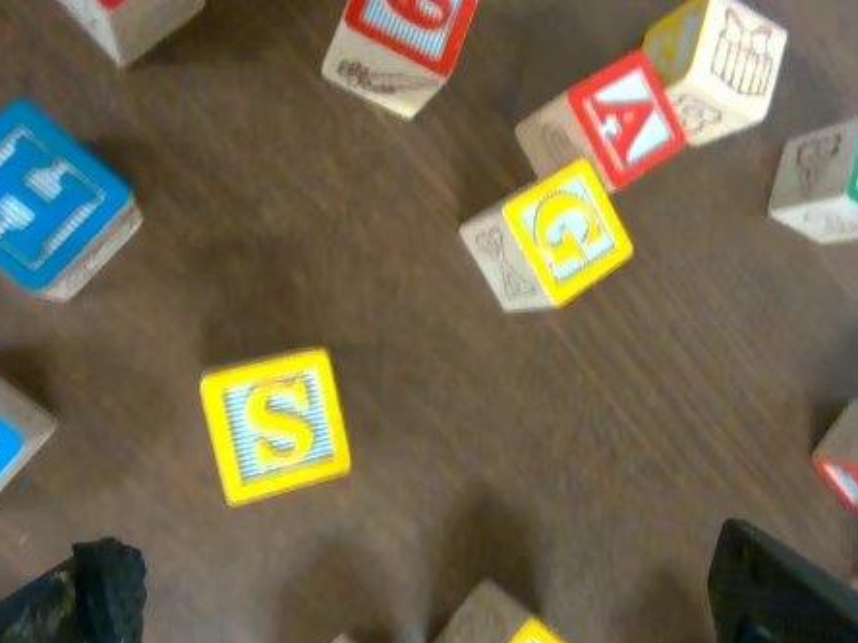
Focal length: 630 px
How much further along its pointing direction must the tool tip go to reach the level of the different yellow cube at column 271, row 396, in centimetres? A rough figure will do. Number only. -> 6
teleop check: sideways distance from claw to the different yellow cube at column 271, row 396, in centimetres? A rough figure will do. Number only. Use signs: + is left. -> 3
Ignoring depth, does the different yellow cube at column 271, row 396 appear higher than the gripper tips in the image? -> yes
